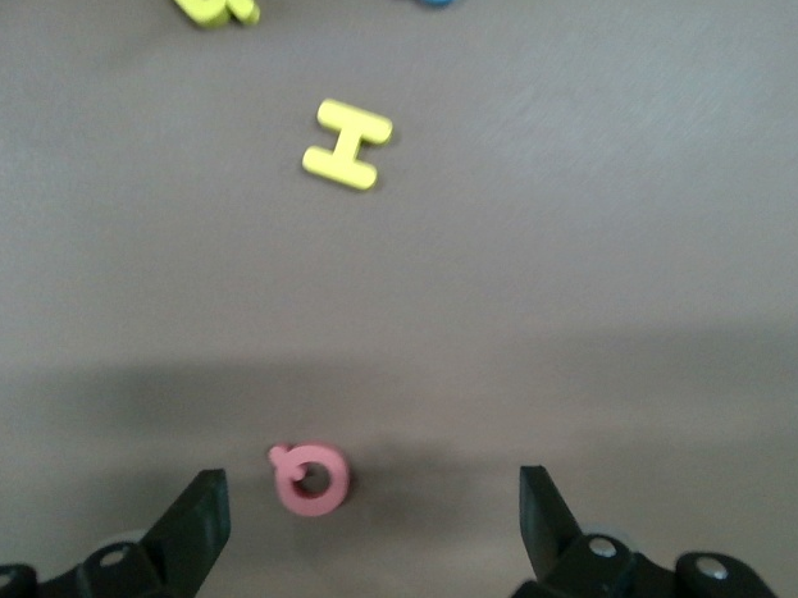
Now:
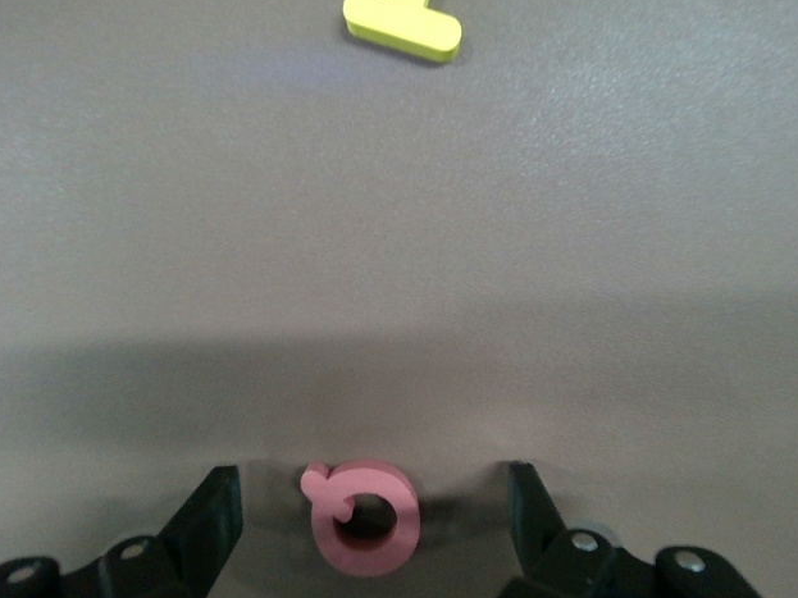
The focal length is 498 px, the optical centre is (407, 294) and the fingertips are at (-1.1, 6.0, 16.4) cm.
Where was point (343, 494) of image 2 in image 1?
[297, 462]
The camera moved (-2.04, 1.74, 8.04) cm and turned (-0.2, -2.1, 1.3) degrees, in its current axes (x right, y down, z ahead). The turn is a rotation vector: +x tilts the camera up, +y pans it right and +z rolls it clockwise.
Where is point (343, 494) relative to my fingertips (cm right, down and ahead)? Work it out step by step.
Match in image 1: (297, 462)
Lens distortion: small
Without the rotation = (297, 462) rotated by (0.2, 2.1, -1.3) degrees = (320, 461)
Parallax in y = 461 - 494 = -33 px
Pixels from centre = 461 - 294 = 167 px
Depth = (focal length * move down - pixels from centre * move ahead) / parallax = (498 * 1.74 - 167 * 8.04) / (-33) = (866.52 - 1342.68) / (-33) = -476.16 / (-33) = 14.4 cm
Right of the camera = (x - centre x) * depth / focal length = (343 - 407) * 14.4 / 498 = -1.9 cm
Down from the camera = (y - centre y) * depth / focal length = (494 - 294) * 14.4 / 498 = 5.8 cm
From the fingertips = (right, down, depth) - fingertips = (-1.9, 5.8, 14.4) - (-1.1, 6.0, 16.4) = (-0.8, -0.2, -2.0) cm
Between the fingers? yes
